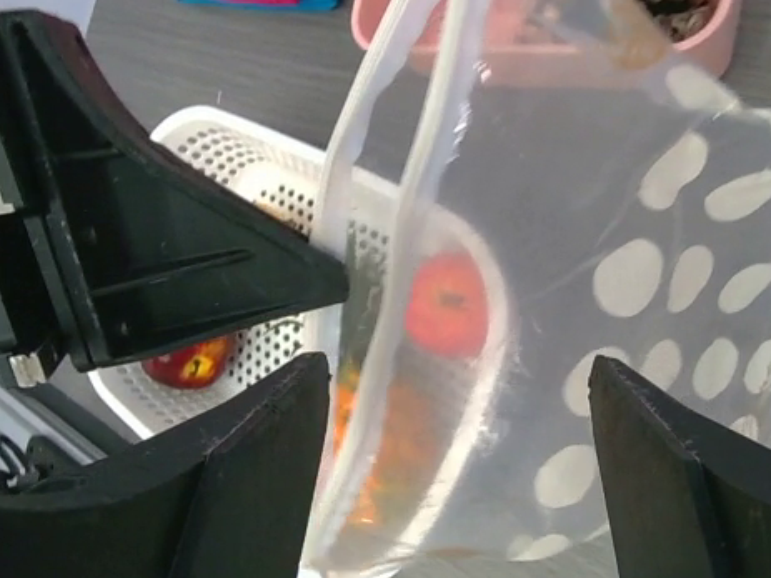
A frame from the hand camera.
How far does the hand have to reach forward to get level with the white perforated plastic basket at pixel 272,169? Approximately 34.1 cm.
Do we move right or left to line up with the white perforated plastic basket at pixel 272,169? Left.
